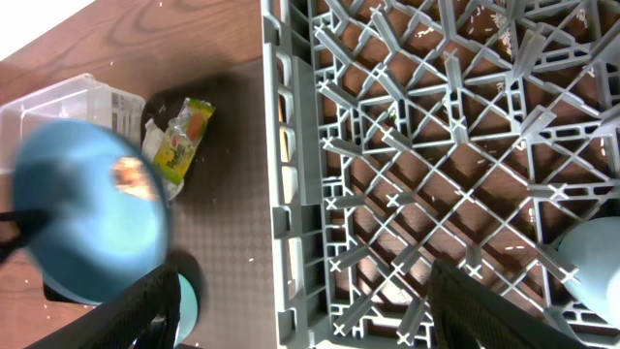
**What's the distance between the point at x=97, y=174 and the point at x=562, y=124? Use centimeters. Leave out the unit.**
47.0

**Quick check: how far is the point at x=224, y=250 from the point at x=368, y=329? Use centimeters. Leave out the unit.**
21.8

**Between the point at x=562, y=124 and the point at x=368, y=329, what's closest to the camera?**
point at x=562, y=124

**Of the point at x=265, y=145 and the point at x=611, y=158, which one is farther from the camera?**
point at x=265, y=145

